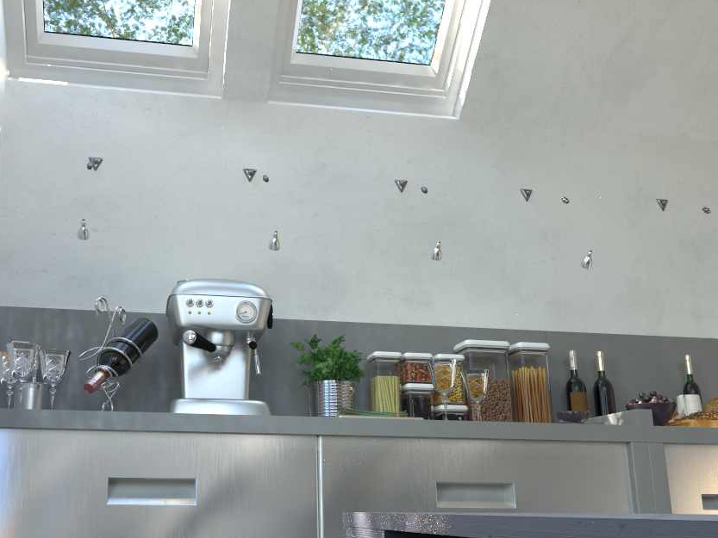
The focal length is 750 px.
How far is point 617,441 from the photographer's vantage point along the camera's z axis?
236cm

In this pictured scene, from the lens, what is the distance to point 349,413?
2.32 meters

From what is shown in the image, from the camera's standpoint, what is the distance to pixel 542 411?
110 inches

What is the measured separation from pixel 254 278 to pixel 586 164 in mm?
1509

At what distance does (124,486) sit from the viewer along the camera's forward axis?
6.46ft

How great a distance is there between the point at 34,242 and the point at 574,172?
7.16 feet

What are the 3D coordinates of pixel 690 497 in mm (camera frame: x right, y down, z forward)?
(993, 698, 2399)

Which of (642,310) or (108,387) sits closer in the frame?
(108,387)

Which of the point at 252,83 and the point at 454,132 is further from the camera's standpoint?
the point at 454,132

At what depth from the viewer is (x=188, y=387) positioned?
2.38 m

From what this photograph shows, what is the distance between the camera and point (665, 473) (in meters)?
2.37

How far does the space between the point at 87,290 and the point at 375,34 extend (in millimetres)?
1557

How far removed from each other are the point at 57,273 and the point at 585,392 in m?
1.98

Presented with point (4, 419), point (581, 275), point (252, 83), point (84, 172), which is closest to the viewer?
point (4, 419)

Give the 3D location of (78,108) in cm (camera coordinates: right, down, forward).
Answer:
(-105, -61, 280)

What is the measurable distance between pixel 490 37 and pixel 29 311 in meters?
2.04

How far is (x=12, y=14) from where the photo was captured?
2.73 metres

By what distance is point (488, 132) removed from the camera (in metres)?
3.27

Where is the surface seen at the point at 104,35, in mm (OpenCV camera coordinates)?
(-982, -914, 2933)

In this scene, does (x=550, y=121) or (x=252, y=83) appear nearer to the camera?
(x=252, y=83)

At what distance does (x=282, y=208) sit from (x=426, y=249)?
0.58 m

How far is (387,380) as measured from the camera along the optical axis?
267 cm

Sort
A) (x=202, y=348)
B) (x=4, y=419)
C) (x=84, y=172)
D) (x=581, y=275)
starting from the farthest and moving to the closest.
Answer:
(x=581, y=275) → (x=84, y=172) → (x=202, y=348) → (x=4, y=419)
